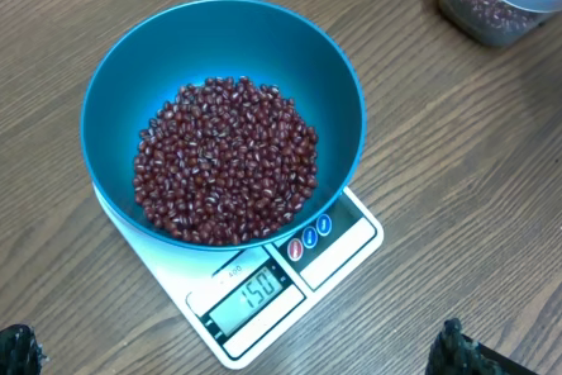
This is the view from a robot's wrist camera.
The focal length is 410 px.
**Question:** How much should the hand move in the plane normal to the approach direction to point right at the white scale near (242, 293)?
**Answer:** Right 0.2 centimetres, then down 11.3 centimetres

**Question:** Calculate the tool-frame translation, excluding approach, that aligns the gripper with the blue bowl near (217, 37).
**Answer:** Left 1.5 centimetres, then up 5.0 centimetres

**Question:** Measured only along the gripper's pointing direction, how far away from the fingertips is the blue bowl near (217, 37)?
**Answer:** About 23.6 centimetres

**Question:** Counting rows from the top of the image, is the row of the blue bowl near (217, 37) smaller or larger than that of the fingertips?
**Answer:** Smaller

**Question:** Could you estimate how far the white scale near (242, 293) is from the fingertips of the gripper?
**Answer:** About 19.9 centimetres

